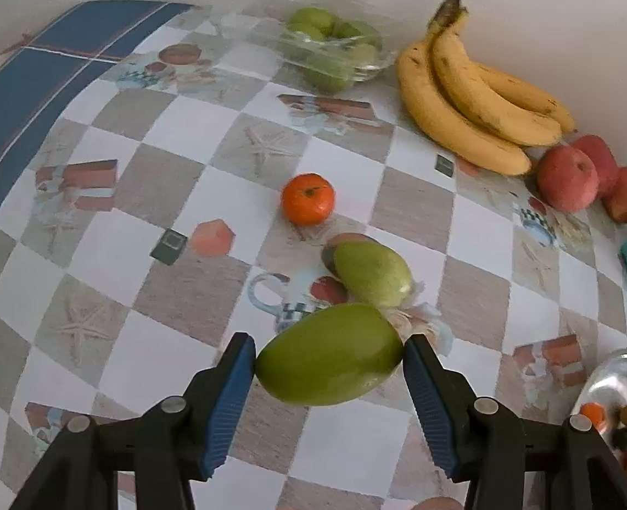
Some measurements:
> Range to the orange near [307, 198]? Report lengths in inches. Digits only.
8.9
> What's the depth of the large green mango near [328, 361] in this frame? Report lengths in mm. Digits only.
105
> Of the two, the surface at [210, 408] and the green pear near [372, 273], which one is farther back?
green pear near [372, 273]
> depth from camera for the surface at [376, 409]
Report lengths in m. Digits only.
0.203
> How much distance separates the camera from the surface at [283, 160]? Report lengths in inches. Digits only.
10.4
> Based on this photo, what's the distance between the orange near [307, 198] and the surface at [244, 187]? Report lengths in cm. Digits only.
5.7
